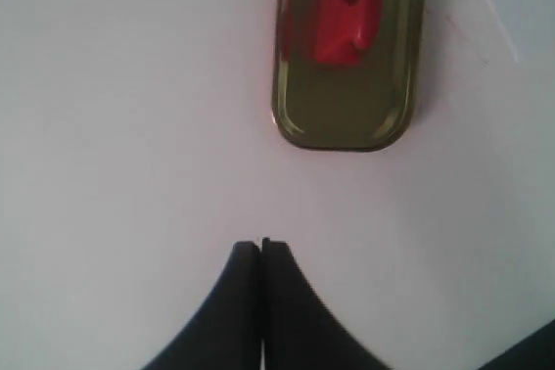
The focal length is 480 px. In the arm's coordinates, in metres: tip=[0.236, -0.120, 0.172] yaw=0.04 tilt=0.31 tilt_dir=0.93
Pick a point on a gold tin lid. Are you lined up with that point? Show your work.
Gold tin lid: pixel (343, 107)
Spot straight below the gripper: (200, 170)
Error right in the picture ≈ 0.084 m
Error up in the picture ≈ 0.037 m
Picture right, in the arm's axes = (cos(yaw), sin(yaw)) = (cos(0.04), sin(0.04)) = (0.999, 0.040)
Picture up, in the arm's axes = (-sin(yaw), cos(yaw)) = (-0.040, 0.999)
Move = error right * picture right + error up * picture up = 0.084 * (0.999, 0.040) + 0.037 * (-0.040, 0.999) = (0.082, 0.040) m
Target = tip + move = (0.236, -0.120) + (0.082, 0.040) = (0.318, -0.080) m
Distance to move = sqrt(0.082^2 + 0.040^2) = 0.091 m
Lined up (within 0.02 m)? 0.091 >= 0.02, so no
